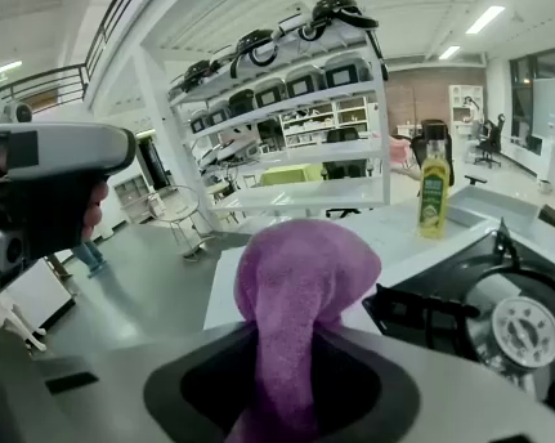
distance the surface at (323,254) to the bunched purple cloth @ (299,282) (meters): 0.022
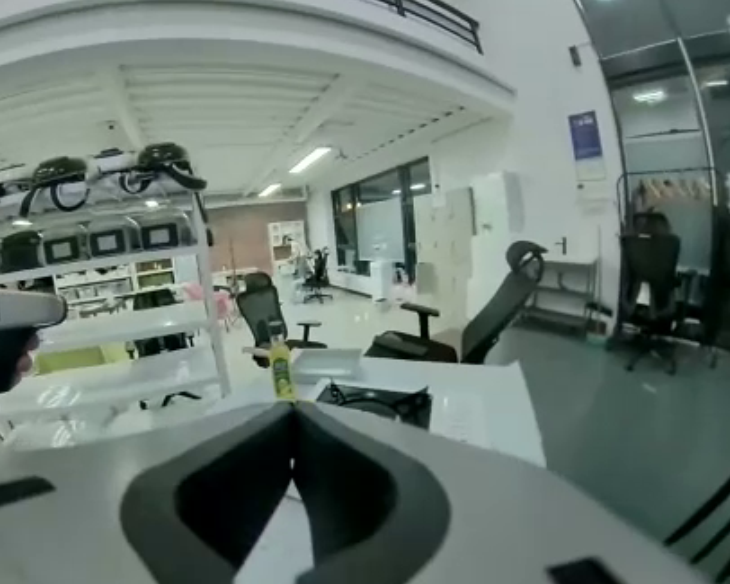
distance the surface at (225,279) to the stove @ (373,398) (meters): 5.847
